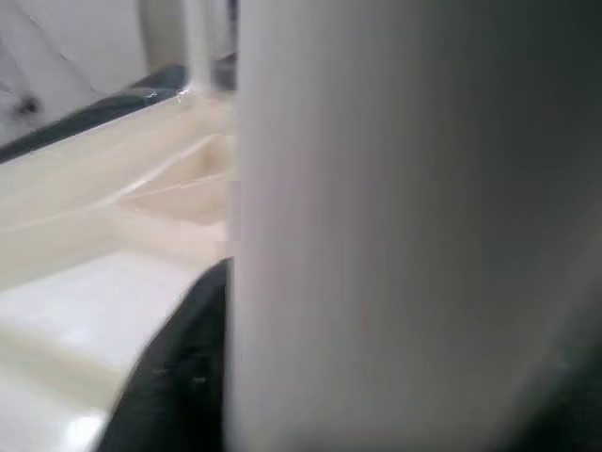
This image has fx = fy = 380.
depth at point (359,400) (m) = 0.068
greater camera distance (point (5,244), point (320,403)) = point (5,244)
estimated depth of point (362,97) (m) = 0.055
